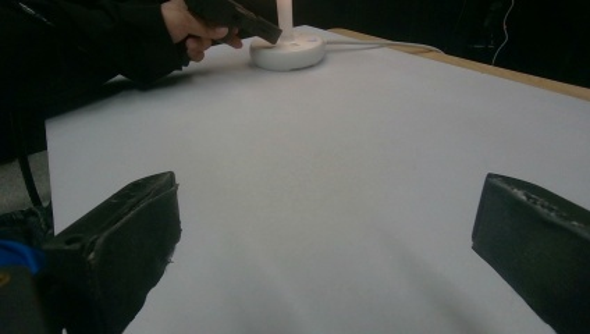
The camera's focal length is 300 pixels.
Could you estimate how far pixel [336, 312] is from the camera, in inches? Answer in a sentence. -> The range from the camera to pixel [336, 312] is 6.5 in.
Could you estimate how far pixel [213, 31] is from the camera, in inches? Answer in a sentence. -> The range from the camera to pixel [213, 31] is 15.5 in.
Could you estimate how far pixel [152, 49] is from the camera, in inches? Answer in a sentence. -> The range from the camera to pixel [152, 49] is 14.9 in.
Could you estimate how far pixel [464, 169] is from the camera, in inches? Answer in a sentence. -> The range from the camera to pixel [464, 169] is 10.0 in.
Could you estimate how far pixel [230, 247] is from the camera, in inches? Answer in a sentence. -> The range from the camera to pixel [230, 247] is 8.0 in.
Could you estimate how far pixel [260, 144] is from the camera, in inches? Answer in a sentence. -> The range from the camera to pixel [260, 144] is 11.8 in.
